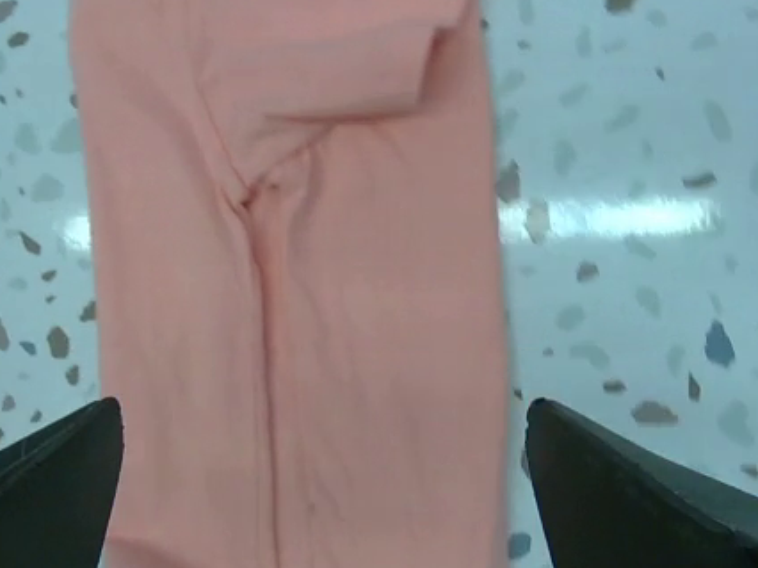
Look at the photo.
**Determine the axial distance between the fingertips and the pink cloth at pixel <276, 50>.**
Approximately 0.267 m.

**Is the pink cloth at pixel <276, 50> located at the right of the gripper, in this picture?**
No.

